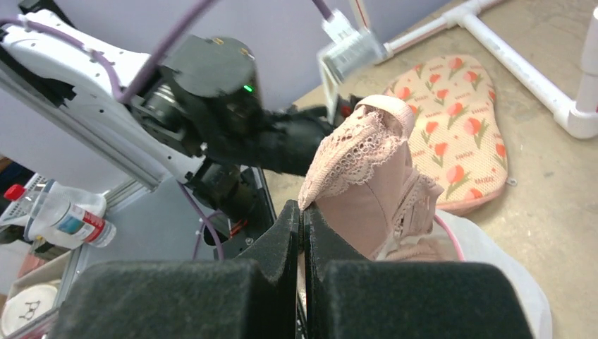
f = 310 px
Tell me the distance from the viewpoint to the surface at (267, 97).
Looks like 779 mm.

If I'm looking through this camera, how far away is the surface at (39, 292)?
973 mm.

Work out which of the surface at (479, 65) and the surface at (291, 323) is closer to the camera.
The surface at (291, 323), I think.

